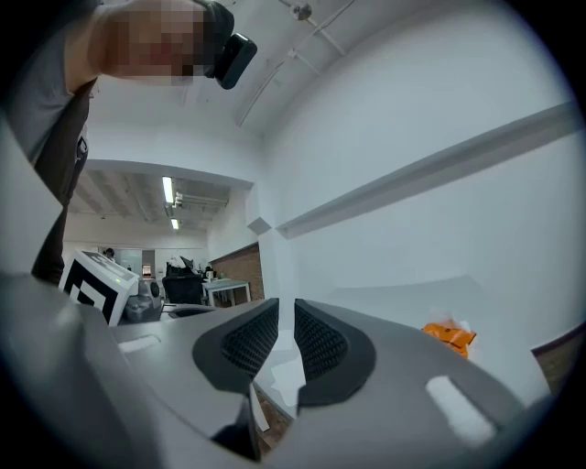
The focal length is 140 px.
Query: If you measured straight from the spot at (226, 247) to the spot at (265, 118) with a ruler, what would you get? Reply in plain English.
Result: distance from the spot at (226, 247) to the spot at (265, 118) is roughly 3028 millimetres
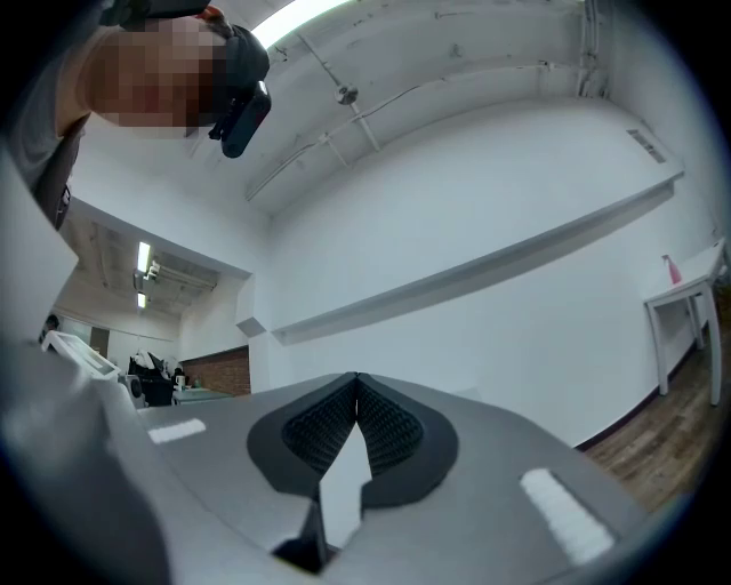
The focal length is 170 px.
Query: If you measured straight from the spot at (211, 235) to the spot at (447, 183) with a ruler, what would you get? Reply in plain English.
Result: distance from the spot at (211, 235) to the spot at (447, 183) is roughly 2163 millimetres
